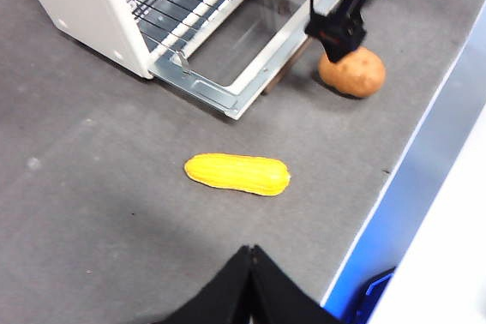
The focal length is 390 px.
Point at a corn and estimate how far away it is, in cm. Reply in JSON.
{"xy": [237, 172], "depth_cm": 47.0}
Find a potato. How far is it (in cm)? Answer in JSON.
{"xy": [352, 71], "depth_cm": 51.2}
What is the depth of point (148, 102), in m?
0.580
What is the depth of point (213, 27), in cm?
61.4
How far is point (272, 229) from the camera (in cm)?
47.4
